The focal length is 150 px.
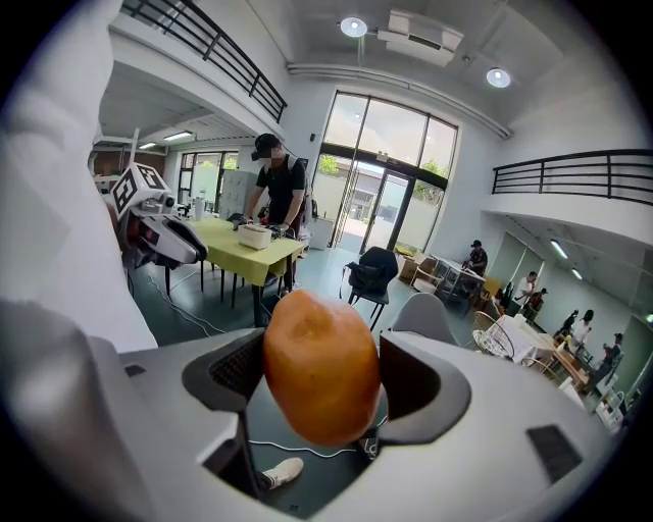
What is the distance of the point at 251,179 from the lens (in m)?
3.586

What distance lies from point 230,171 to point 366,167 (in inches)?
145.49

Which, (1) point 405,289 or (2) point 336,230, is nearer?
(1) point 405,289

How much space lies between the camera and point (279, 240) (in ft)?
4.260

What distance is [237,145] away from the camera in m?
3.657

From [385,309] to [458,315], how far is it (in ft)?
5.907

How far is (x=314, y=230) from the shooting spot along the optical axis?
12.220 ft

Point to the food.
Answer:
(321, 368)

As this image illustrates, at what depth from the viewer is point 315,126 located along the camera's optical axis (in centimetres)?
319.0

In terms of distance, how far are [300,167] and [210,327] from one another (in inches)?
65.14

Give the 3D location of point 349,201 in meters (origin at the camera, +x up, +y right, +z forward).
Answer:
(1.548, 0.647, 3.965)

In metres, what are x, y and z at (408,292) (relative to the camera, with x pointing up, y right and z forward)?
(-0.653, 1.635, 2.779)

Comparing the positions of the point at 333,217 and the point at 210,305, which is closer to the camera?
the point at 210,305

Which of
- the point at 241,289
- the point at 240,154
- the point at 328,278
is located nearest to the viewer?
the point at 241,289

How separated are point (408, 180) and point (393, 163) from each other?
599 mm

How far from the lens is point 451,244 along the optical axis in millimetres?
3449

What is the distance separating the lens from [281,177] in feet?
4.458

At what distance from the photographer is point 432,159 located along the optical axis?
10.395 feet
